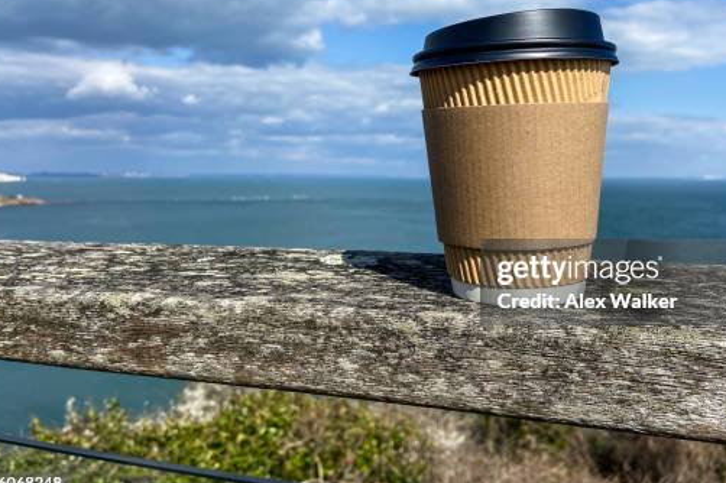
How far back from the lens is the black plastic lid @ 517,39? That's 35.1 cm.
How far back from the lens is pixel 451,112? That's 36.7 cm.
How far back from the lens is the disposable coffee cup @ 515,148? That's 35.6 cm.
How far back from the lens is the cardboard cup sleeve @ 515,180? That's 35.9 cm.
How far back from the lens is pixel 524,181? That's 35.9 cm.
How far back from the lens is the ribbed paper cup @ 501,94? That's 35.7 cm.
